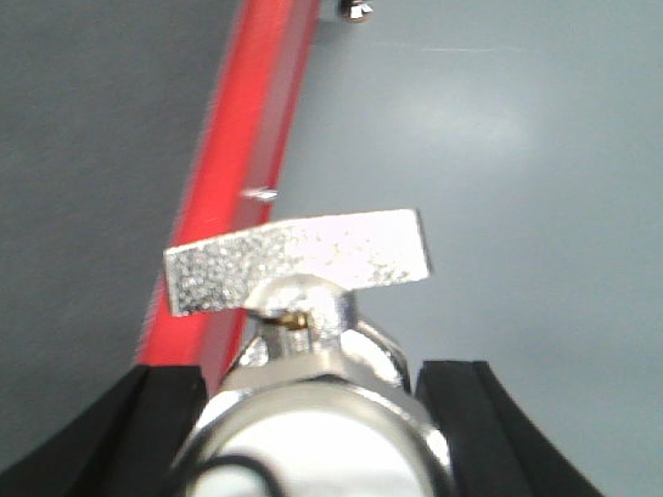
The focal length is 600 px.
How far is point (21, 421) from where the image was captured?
31.9 centimetres

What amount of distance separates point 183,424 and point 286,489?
0.077 ft

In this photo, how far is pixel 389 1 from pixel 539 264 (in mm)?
668

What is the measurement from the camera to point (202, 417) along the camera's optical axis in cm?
10.8

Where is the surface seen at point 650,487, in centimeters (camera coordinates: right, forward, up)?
(56.5, 111.9, -42.6)

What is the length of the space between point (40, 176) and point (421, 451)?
1.104ft

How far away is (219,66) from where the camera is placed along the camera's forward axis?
398mm

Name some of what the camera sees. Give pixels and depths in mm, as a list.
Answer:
- red-framed table (248,148): 378 mm
- pale floor (534,148): 1258 mm

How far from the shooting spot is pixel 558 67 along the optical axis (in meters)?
1.291

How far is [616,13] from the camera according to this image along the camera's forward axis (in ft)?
4.195

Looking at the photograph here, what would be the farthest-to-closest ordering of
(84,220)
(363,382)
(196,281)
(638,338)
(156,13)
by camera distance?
(638,338) > (156,13) > (84,220) > (196,281) > (363,382)

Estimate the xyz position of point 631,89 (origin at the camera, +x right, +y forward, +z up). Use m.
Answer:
(0.605, 1.248, 0.323)

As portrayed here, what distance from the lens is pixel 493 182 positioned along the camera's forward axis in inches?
48.31

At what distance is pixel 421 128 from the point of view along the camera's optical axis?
4.131ft

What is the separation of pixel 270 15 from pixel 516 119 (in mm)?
963

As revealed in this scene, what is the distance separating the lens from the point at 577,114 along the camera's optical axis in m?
1.271

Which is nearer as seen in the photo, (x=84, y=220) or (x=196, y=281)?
(x=196, y=281)

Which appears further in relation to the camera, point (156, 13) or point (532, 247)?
point (532, 247)
